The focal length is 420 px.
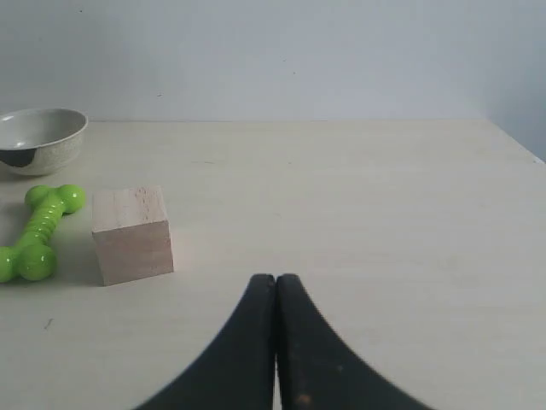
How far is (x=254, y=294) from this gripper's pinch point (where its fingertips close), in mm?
22

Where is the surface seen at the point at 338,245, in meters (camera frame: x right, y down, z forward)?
(0.067, 0.058, 0.421)

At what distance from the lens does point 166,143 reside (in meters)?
0.610

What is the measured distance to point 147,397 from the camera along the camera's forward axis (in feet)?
0.920

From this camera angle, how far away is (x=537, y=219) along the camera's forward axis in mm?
469

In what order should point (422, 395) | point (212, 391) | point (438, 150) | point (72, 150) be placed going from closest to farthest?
point (212, 391)
point (422, 395)
point (72, 150)
point (438, 150)

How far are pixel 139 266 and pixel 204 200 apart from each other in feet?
0.442

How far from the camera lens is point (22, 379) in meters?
0.288

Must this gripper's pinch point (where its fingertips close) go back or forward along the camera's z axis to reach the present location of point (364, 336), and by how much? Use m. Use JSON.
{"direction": "forward", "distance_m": 0.208}

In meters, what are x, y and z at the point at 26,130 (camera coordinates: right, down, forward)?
(-0.327, -0.077, 0.568)

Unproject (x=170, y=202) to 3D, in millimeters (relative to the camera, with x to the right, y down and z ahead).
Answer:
(-116, 16, 480)

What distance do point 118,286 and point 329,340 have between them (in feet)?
1.060

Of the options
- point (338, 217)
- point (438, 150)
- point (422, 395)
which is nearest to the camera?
point (422, 395)

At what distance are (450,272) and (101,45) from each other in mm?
546

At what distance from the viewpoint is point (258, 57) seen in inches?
24.76

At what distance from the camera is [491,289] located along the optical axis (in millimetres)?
375

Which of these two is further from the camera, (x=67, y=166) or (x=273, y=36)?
(x=273, y=36)

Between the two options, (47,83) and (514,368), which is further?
(47,83)

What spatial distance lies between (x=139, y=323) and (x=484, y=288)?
0.296 metres

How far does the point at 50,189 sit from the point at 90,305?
0.543 ft

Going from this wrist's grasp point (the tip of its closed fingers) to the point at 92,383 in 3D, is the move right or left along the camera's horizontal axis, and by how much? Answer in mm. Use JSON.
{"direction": "left", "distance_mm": 123}

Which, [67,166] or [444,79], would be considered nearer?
[67,166]

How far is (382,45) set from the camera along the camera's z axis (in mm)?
626

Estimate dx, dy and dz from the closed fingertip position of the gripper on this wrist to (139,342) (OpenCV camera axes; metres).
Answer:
(-0.100, 0.082, 0.196)

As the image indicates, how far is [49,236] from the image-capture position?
0.410 meters

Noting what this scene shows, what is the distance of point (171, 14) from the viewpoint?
1.939 feet

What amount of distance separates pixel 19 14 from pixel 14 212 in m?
0.305
